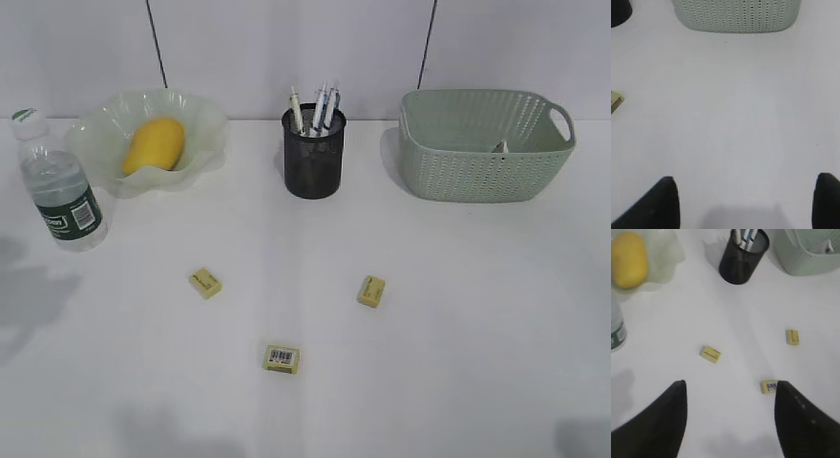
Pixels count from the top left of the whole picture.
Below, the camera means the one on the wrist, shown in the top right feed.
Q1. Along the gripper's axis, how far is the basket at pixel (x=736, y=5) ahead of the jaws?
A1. 40.8 centimeters

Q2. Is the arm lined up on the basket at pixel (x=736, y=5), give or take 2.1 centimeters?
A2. no

